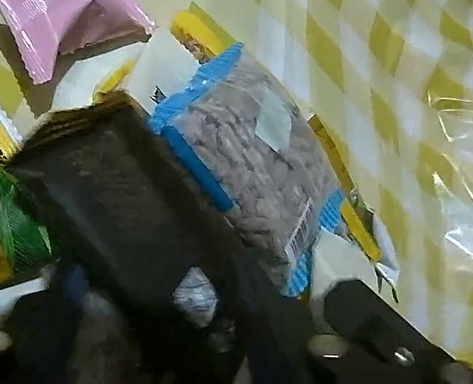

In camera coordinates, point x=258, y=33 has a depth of 28.2 cm.
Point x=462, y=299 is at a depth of 46.2 cm.
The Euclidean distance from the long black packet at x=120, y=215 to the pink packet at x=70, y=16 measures 8.1 cm.
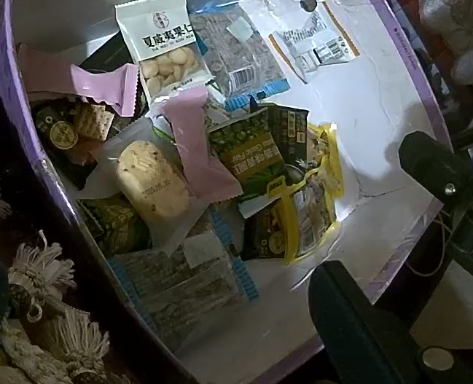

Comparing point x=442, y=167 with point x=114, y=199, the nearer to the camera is point x=442, y=167.
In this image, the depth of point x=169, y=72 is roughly 31.7 cm.
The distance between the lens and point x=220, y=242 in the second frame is 31.5 cm.
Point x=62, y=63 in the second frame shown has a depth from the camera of 26.2 cm.
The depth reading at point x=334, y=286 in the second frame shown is 9.7 cm.
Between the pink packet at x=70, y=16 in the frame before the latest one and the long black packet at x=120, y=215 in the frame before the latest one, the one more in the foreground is the long black packet.
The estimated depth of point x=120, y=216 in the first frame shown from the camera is 9.8 cm.
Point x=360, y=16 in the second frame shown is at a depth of 38.0 cm.
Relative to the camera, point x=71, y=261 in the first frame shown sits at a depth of 9.6 cm.
